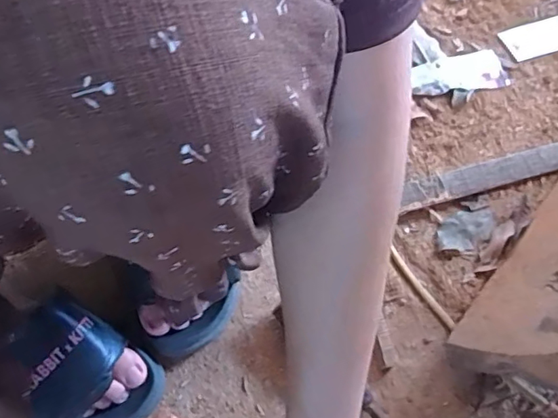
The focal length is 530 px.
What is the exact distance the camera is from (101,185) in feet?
0.371

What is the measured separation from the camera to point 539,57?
0.729 m

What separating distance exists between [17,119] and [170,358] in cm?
43.3

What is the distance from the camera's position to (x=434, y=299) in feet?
1.870

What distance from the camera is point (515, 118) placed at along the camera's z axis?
0.689 metres

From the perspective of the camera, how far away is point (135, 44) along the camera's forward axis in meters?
0.101

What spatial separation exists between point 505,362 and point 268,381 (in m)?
0.214

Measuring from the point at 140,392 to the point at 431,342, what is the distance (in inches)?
11.61

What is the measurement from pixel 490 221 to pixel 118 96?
22.74 inches

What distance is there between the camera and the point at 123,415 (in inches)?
18.12

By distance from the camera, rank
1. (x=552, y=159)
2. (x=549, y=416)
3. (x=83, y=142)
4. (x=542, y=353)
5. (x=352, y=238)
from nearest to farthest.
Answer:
(x=83, y=142) → (x=352, y=238) → (x=542, y=353) → (x=549, y=416) → (x=552, y=159)

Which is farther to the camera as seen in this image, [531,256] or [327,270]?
[531,256]

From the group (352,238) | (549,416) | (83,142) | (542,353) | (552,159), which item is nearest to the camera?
(83,142)

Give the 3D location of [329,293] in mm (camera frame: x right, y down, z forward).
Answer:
(26, 45, 280)

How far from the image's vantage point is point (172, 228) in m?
0.132

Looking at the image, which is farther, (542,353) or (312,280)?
(542,353)

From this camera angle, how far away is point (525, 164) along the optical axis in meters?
0.644

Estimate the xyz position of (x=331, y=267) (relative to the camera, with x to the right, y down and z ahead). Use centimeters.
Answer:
(2.7, 3.0, 27.4)

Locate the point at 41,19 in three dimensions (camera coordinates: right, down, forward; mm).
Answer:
(-42, -34, 93)

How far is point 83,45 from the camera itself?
0.097m

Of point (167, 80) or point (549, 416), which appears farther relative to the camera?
point (549, 416)

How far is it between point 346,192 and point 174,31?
0.535 ft

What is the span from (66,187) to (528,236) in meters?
0.567
